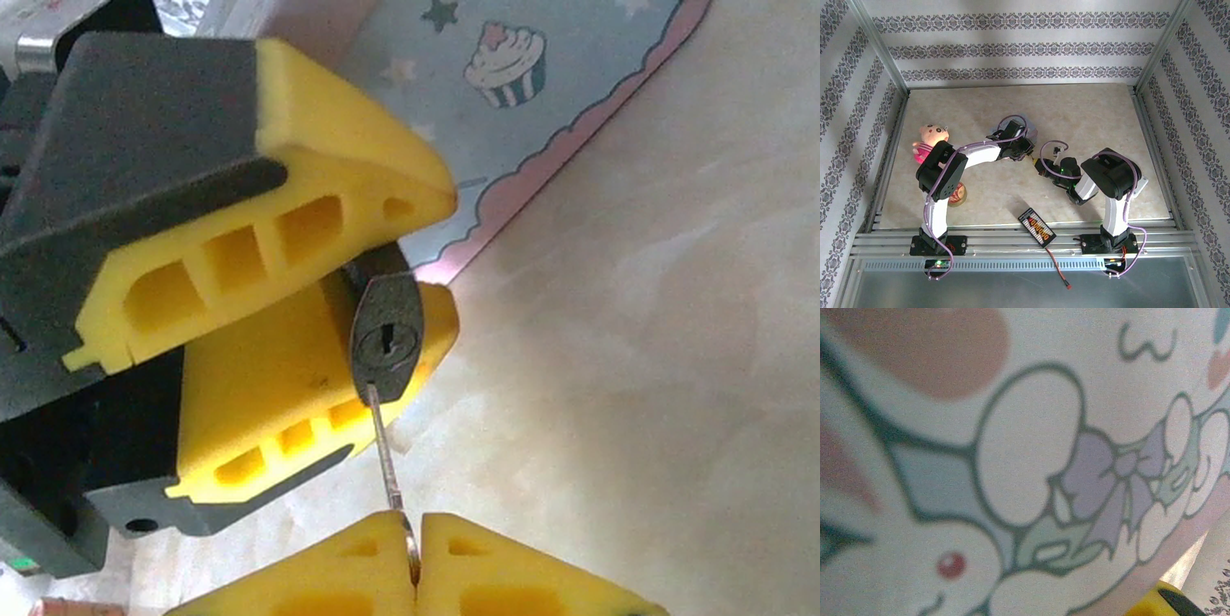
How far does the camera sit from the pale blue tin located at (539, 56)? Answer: 129 millimetres.
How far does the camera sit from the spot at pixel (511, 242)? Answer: 161 millimetres.
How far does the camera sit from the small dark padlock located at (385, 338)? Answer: 110 millimetres.
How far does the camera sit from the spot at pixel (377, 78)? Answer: 127 millimetres.
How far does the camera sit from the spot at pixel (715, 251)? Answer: 111 millimetres.
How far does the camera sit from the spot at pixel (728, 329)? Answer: 104 millimetres.
